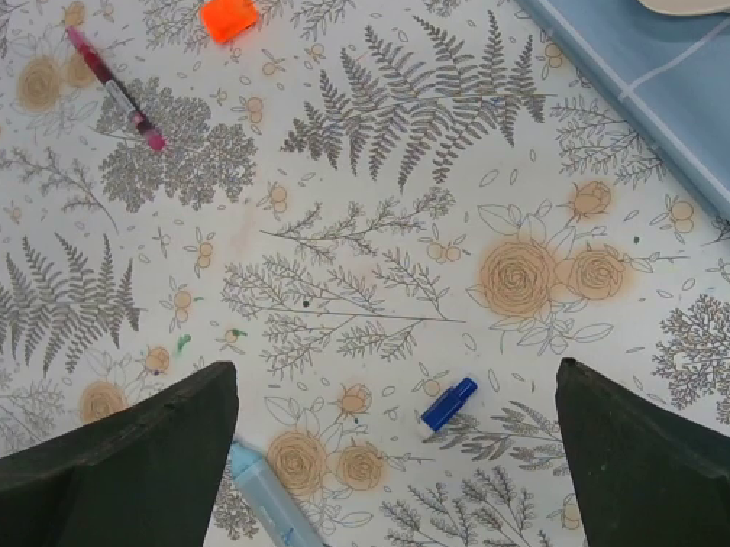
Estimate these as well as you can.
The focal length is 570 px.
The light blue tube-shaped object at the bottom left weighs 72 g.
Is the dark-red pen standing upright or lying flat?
The pen is lying flat.
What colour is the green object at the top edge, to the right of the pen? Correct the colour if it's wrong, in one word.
Orange
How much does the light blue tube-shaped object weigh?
It weighs 72 g.
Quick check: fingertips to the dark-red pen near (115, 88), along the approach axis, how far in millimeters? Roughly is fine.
Around 268 millimeters to go.
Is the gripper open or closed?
The gripper is open.
